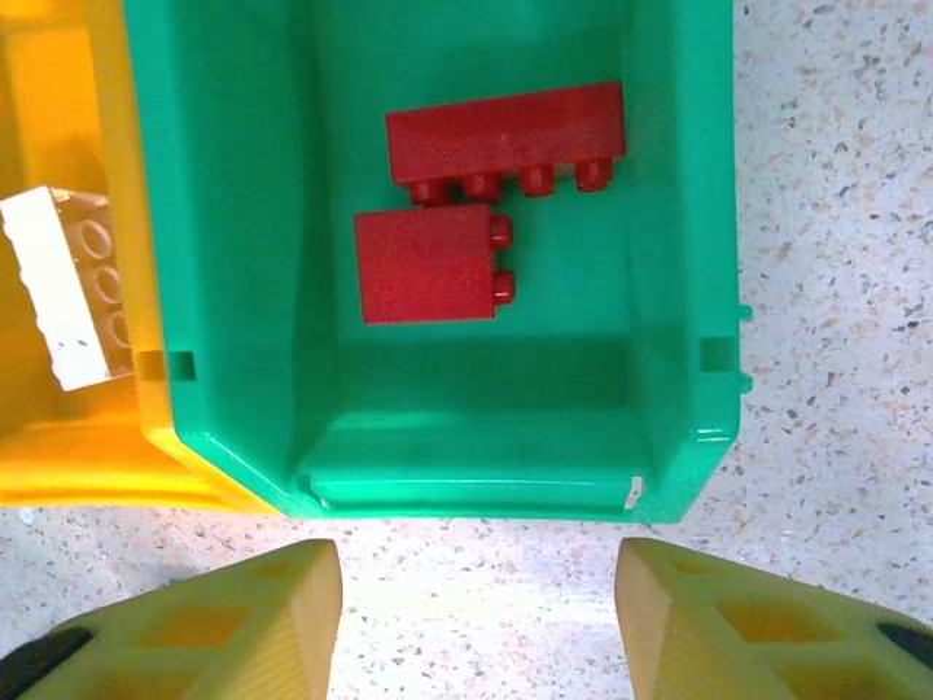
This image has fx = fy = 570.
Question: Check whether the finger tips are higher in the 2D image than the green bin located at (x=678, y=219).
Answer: no

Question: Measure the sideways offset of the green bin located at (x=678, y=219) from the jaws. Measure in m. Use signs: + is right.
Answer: 0.039

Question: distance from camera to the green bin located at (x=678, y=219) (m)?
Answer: 0.109

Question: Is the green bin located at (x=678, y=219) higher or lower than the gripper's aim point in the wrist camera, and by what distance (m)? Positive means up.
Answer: 0.047

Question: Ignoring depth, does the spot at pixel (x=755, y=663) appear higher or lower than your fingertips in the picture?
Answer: lower

